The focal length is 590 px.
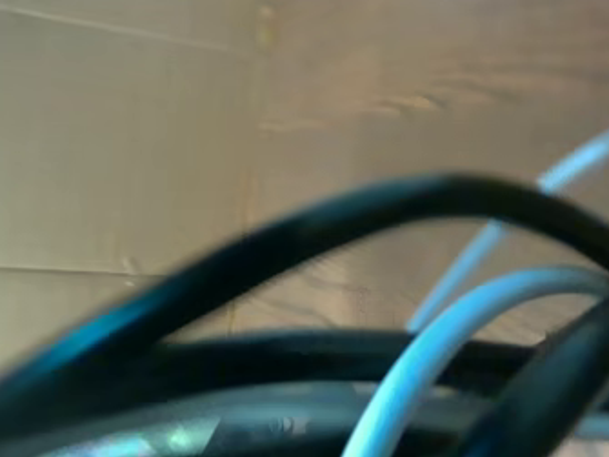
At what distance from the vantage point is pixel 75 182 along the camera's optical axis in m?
0.879

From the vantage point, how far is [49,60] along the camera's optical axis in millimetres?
846

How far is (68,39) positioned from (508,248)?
28.22 inches

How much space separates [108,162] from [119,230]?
106mm

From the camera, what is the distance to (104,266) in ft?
2.987

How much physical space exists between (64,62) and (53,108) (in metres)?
0.070

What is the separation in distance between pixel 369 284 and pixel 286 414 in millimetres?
541

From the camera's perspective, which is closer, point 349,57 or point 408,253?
point 408,253

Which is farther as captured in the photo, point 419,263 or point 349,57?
point 349,57

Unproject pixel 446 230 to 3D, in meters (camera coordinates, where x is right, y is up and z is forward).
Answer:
(0.119, -0.001, 0.504)

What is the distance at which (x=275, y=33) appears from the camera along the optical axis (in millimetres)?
944

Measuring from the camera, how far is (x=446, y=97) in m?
0.518

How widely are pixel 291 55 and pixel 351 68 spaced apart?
8.07 inches

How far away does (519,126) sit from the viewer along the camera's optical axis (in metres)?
0.436

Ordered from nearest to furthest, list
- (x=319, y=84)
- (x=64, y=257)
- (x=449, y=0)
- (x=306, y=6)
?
(x=449, y=0) → (x=319, y=84) → (x=306, y=6) → (x=64, y=257)

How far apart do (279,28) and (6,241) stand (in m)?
0.528

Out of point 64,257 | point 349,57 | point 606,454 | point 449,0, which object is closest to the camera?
point 606,454

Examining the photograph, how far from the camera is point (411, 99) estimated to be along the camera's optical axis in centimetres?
56.6

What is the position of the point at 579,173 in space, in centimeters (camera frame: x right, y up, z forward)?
(17.3, 3.5, 37.9)

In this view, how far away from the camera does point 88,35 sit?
864 millimetres

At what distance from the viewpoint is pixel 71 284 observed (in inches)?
35.12

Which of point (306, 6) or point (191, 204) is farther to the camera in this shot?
point (191, 204)

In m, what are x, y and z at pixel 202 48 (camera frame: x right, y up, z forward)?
(-0.167, 0.293, 0.942)
